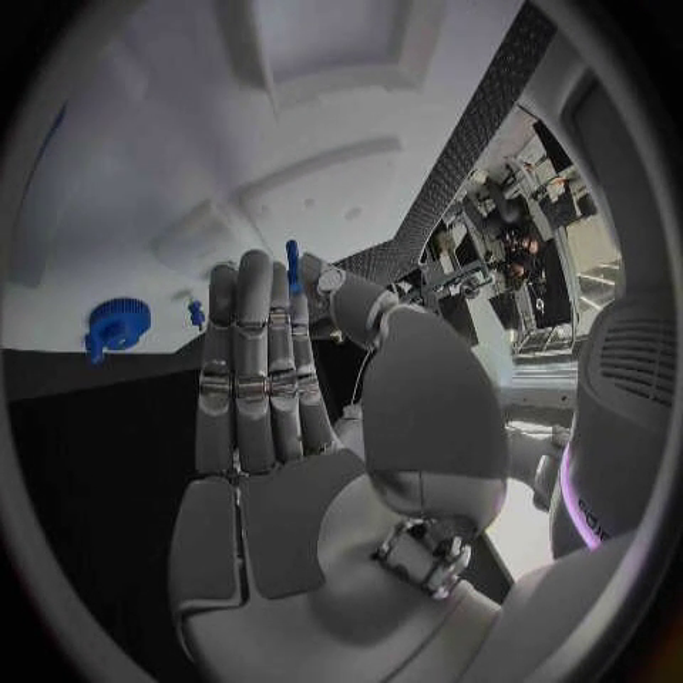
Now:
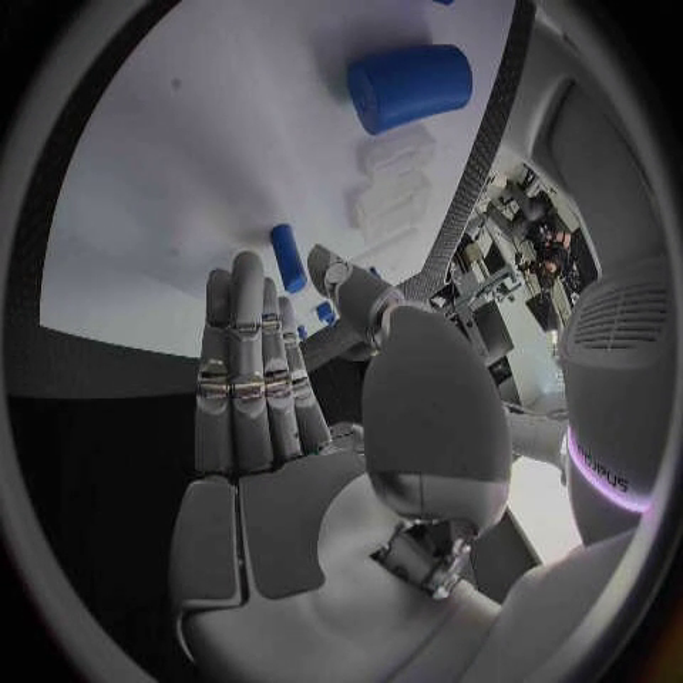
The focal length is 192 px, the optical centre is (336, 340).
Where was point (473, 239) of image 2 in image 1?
[447, 227]
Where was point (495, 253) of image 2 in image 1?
[466, 247]
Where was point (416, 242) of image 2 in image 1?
[392, 179]
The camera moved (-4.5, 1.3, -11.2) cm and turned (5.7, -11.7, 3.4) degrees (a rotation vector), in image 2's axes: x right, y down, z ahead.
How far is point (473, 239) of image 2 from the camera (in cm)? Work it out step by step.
In image 1: (447, 227)
Lens distortion: too large to triangulate
Estimated depth ~ 112.3 cm
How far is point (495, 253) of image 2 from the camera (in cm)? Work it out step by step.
In image 1: (466, 247)
Lens distortion: too large to triangulate
Estimated depth ~ 111.2 cm
